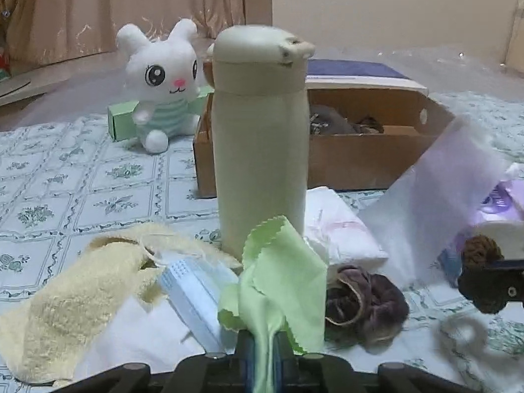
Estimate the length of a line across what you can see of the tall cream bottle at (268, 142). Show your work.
Real size ≈ 6.5 cm
Edge pixels: (212, 140), (308, 145)
Apparent size = √((308 − 212)² + (145 − 140)²) = 96 px
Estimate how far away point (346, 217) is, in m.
0.317
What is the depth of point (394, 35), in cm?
130.7
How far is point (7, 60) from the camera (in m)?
1.535
